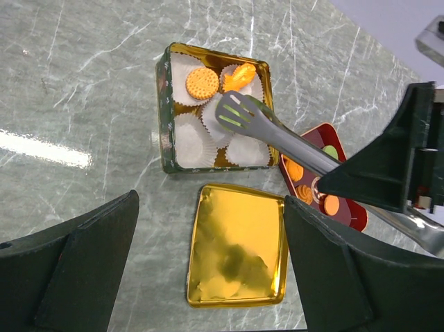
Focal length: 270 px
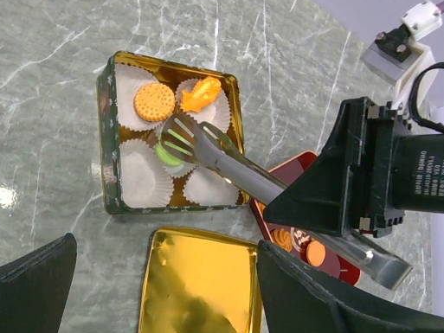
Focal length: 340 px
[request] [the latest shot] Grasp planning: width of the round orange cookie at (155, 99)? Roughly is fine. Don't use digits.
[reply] five centimetres
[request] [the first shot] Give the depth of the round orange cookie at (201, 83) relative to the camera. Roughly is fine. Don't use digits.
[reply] forty centimetres
